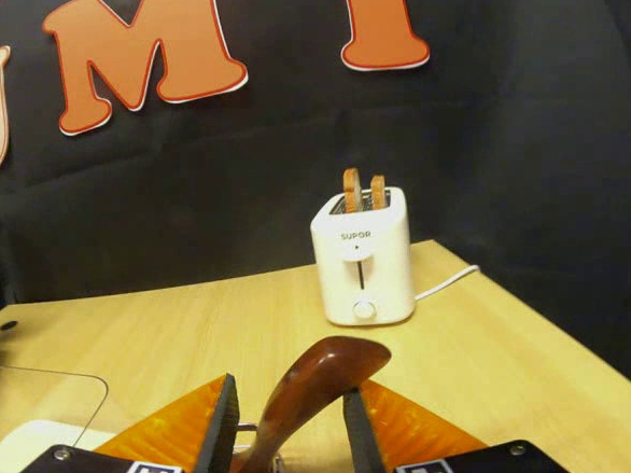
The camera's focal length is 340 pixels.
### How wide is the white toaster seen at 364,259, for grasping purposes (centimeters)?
11.7 cm

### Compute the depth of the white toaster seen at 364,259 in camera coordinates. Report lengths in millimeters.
393 mm

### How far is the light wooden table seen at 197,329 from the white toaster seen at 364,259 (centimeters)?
29.0 cm

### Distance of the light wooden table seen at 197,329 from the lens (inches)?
19.9 in

